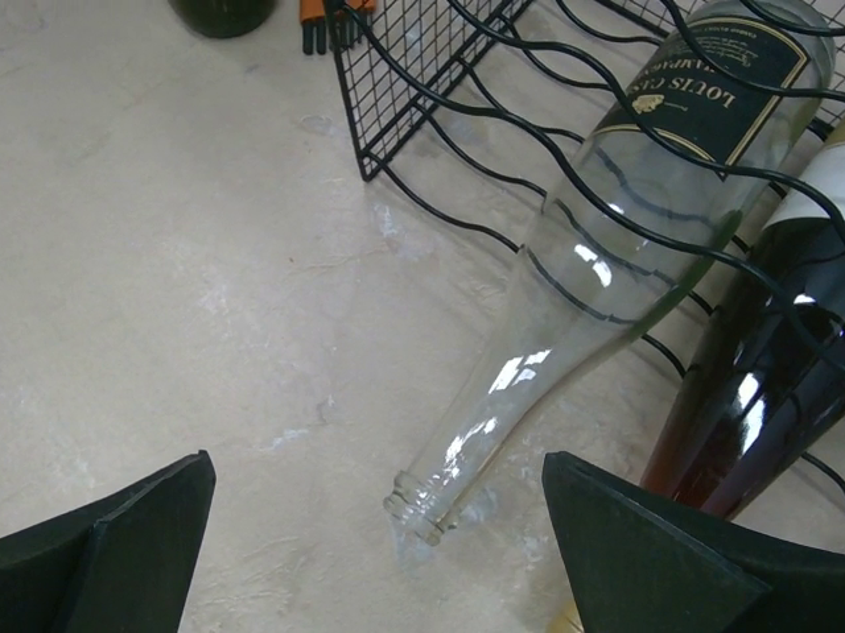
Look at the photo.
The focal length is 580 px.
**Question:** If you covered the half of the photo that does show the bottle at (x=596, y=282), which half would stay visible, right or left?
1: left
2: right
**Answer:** 1

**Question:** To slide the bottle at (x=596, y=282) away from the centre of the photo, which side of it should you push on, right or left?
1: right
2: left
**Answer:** 2

